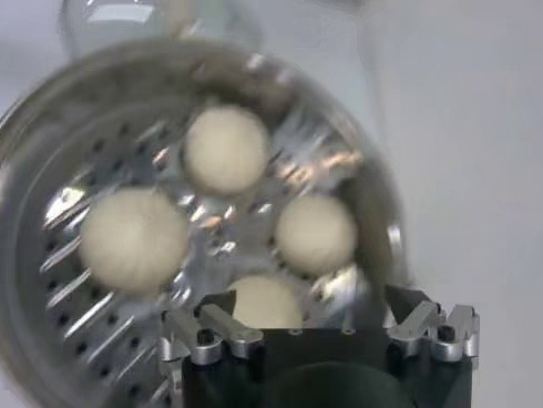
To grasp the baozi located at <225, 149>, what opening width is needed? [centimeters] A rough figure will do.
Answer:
7
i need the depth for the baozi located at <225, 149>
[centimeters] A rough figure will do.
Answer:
30
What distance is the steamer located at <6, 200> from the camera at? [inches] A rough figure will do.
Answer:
9
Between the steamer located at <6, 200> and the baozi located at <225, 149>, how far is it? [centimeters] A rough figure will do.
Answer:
15
